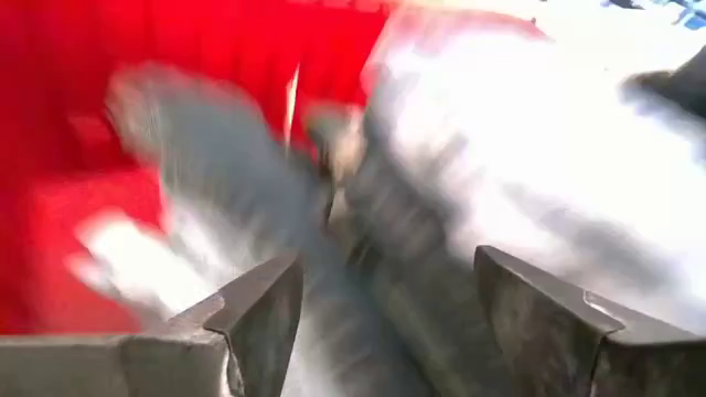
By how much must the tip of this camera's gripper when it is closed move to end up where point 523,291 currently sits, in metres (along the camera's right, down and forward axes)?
(0.027, 0.001, -0.031)

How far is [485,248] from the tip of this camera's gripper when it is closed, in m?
0.029

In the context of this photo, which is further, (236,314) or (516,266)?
(516,266)

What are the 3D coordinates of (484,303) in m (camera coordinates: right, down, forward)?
(0.035, 0.028, 0.098)

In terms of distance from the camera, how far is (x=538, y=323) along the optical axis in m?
0.074

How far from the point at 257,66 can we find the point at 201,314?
277 millimetres

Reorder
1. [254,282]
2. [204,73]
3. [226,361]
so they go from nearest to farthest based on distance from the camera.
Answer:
1. [226,361]
2. [254,282]
3. [204,73]

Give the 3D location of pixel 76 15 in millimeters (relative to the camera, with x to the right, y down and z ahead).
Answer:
(-170, -113, 215)

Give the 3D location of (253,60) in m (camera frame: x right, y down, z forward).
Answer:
(-0.085, -0.118, 0.294)

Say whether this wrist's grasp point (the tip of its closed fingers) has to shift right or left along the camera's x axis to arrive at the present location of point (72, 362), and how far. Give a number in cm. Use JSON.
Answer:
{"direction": "left", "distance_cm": 3.8}

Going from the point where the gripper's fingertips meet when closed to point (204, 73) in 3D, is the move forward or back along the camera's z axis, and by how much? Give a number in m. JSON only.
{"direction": "forward", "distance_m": 0.173}

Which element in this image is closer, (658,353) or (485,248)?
(658,353)

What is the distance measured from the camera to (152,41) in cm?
24.8

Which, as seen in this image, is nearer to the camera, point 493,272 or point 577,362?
point 577,362

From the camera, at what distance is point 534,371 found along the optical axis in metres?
0.076

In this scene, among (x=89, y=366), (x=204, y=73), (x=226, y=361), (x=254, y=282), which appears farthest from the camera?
(x=204, y=73)

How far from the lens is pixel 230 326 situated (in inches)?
2.36

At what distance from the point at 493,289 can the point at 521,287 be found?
0.013 m

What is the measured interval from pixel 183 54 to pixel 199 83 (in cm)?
2.6

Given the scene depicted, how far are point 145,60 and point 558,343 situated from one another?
0.975ft

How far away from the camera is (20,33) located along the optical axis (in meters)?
0.204

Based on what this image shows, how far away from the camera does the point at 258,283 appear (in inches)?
3.07

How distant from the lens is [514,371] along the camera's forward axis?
3.30 inches

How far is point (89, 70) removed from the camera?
0.789 ft

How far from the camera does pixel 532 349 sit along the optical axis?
0.251 feet

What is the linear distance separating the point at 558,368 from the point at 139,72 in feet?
0.993

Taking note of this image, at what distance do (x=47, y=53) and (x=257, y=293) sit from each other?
0.250 m
